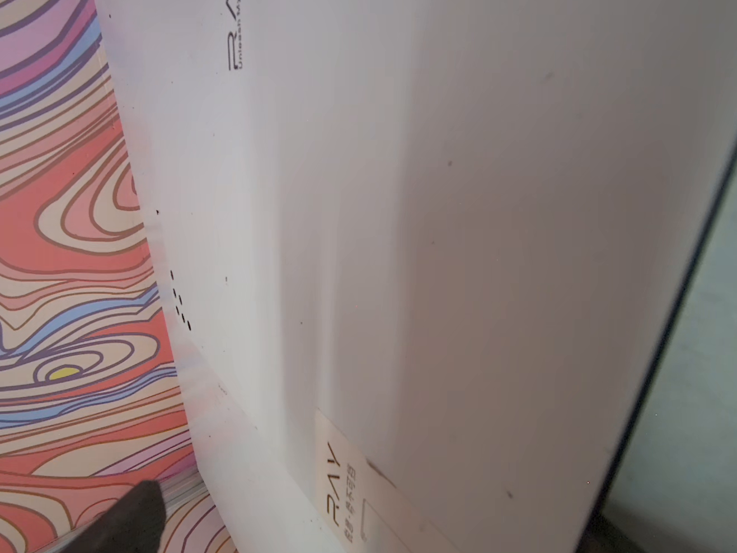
**Question:** What's the depth of the spot at pixel (472, 93) in this frame?
(a) 31 millimeters
(b) 50 millimeters
(c) 19 millimeters
(d) 81 millimeters
**Answer:** (d)

**Question:** Estimate how far from the lens the spot at pixel (484, 56) is.
(a) 151 millimeters
(b) 77 millimeters
(c) 40 millimeters
(d) 20 millimeters
**Answer:** (b)

**Question:** Depth to the spot at pixel (380, 210), please.
(a) 107 millimeters
(b) 159 millimeters
(c) 234 millimeters
**Answer:** (a)

